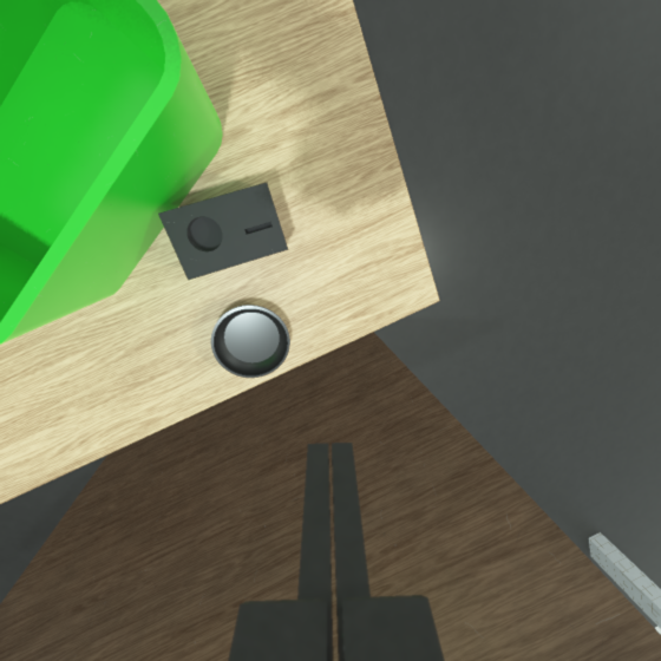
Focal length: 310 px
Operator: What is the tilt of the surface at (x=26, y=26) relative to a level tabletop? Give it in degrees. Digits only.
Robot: 90
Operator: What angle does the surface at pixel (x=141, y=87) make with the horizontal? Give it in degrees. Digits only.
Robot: 0
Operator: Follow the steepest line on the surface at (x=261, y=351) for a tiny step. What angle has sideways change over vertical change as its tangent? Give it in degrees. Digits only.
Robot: 90
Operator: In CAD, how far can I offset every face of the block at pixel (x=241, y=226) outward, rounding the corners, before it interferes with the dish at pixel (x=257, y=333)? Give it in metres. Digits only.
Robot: 0.050
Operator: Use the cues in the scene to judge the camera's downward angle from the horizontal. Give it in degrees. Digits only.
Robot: 69
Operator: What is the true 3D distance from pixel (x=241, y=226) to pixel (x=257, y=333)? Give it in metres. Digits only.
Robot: 0.148
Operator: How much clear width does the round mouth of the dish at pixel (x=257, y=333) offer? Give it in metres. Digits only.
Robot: 0.091
